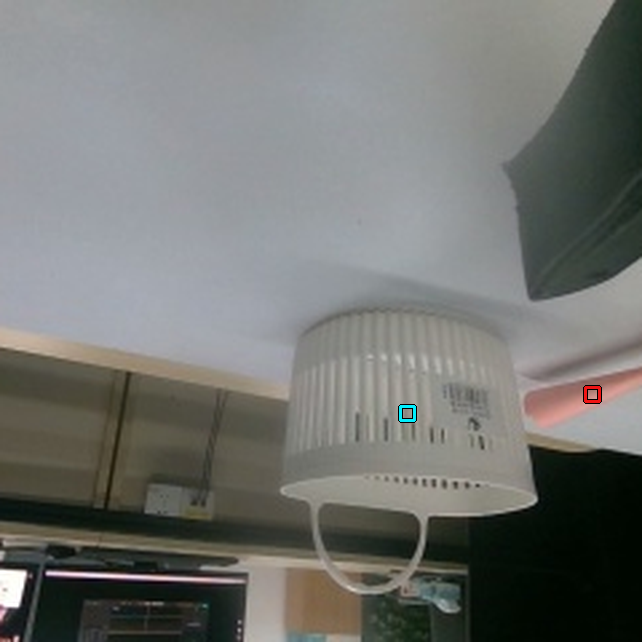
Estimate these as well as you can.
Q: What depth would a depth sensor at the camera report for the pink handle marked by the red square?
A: About 38.9 cm.
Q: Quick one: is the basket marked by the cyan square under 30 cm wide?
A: Yes.
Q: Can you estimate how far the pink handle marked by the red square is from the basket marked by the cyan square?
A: Approximately 15.9 cm.
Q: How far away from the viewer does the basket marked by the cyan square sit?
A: 31.4 cm, roughly.
